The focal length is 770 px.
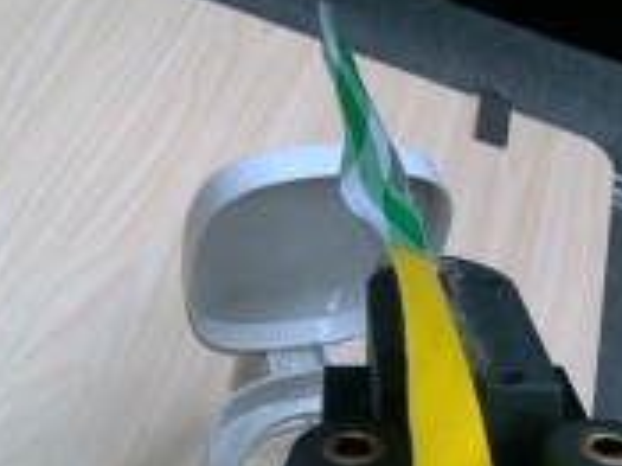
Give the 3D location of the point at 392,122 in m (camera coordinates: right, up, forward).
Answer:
(0.051, 0.067, 0.477)

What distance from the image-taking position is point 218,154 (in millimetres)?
436

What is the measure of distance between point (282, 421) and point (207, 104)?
9.97 inches

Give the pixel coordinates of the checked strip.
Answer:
(367, 151)

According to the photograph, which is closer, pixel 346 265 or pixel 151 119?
pixel 346 265

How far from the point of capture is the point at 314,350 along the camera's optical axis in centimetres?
24.9

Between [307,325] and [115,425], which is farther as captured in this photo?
[115,425]

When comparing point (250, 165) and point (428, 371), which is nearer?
point (428, 371)

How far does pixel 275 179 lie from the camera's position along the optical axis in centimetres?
19.1

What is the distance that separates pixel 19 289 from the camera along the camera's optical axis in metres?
0.362

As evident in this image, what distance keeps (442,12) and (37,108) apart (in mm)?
1325

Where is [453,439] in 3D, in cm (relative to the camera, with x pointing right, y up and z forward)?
(1.4, -2.0, 7.1)

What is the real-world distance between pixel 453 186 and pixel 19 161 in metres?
0.237

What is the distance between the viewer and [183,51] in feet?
1.584

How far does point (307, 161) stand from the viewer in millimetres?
194

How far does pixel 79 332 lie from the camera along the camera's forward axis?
1.161 feet

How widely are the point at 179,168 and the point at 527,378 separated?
35.8cm

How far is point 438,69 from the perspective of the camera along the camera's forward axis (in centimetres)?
151.3
